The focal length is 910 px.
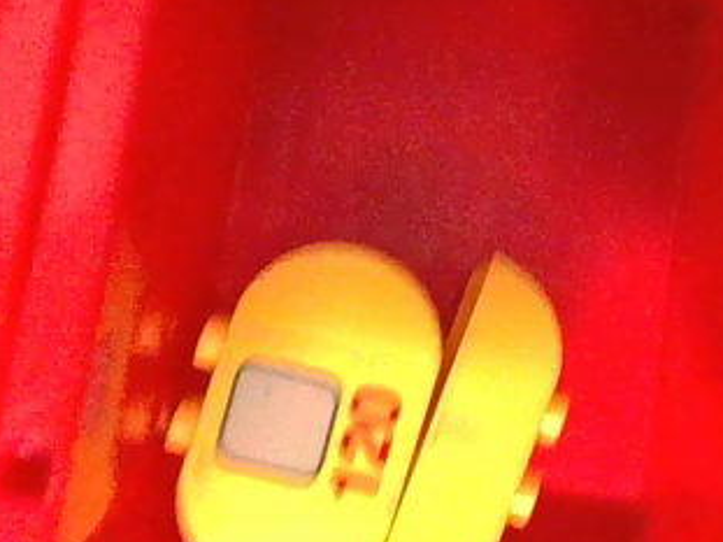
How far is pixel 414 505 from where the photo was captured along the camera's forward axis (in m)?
0.16

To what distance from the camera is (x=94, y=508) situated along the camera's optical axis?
133mm

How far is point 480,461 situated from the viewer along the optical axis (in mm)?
164

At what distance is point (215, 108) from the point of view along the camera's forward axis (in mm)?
169

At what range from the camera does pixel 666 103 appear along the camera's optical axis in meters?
0.20

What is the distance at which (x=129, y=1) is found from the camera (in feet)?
0.41

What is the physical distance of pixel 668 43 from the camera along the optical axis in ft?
0.66

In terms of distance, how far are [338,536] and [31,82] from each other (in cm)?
9.0

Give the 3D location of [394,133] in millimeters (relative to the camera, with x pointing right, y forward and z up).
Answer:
(7, 199, 30)

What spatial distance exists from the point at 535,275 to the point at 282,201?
0.188 ft

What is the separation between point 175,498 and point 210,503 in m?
0.02

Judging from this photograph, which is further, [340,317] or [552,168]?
[552,168]

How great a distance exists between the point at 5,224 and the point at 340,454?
2.75 inches

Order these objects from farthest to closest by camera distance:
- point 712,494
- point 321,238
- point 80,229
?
1. point 321,238
2. point 712,494
3. point 80,229

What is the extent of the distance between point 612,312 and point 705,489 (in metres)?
0.05

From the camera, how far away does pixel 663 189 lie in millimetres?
198

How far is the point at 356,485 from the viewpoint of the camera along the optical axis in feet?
0.54

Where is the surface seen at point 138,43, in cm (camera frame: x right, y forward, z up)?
(-2.9, 12.4, 3.0)

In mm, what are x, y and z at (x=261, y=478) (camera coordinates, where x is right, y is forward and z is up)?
(-17, 163, -36)

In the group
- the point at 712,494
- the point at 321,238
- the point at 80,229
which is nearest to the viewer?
the point at 80,229

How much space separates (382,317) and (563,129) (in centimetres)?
6.7

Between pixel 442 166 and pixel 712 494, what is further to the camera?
pixel 442 166

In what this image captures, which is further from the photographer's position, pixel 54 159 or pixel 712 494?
pixel 712 494
